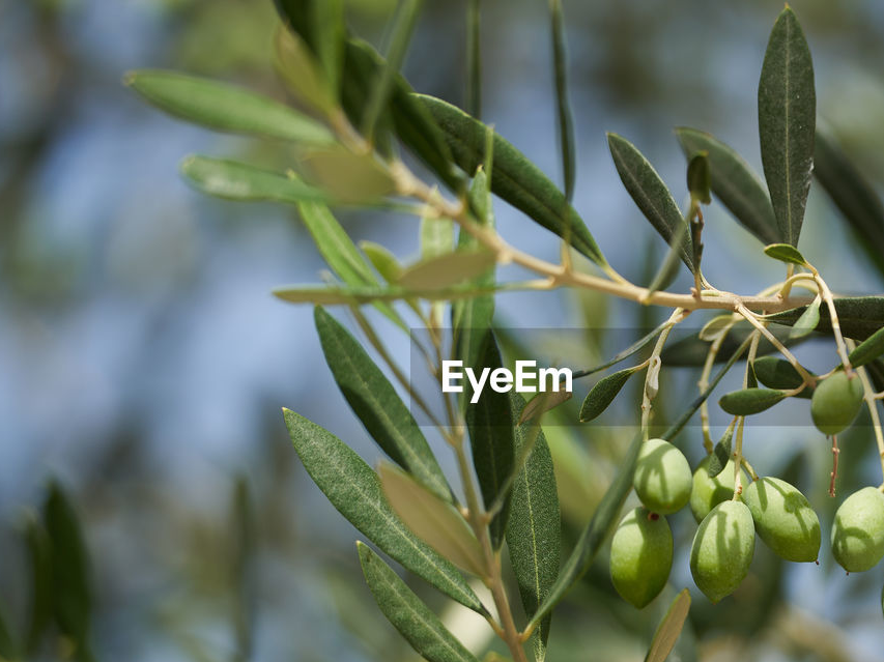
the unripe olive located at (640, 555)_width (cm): 1
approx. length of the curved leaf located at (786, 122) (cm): 5
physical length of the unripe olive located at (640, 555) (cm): 2
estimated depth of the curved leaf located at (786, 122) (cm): 28
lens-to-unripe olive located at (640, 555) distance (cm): 25
